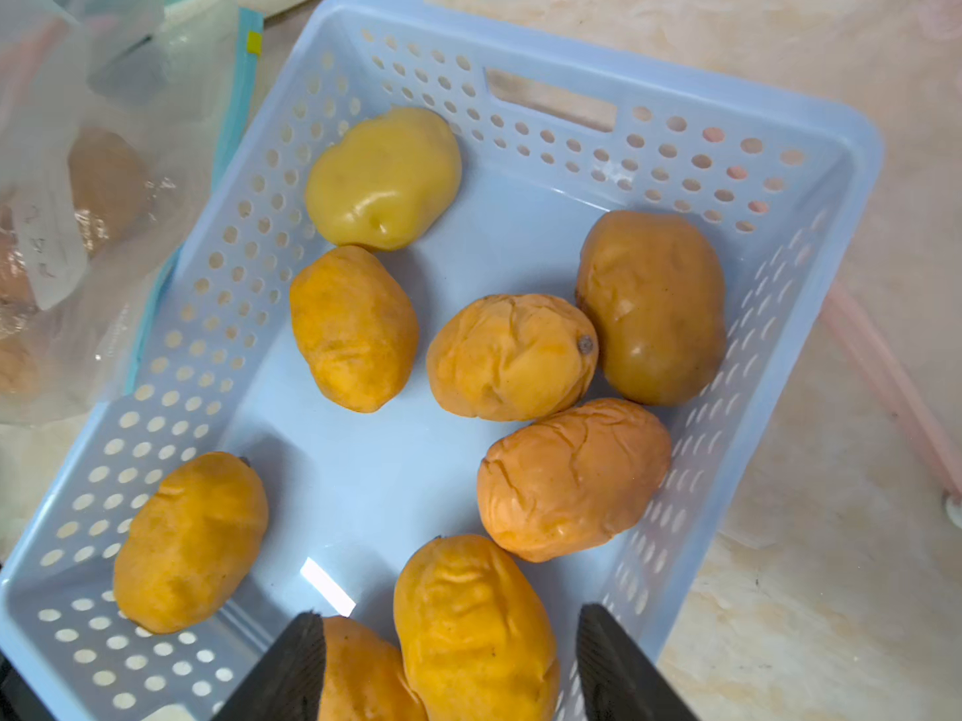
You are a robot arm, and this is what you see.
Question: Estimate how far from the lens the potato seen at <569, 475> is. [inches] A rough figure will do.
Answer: 7 in

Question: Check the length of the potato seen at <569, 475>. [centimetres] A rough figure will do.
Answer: 9 cm

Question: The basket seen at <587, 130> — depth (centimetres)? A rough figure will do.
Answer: 21 cm

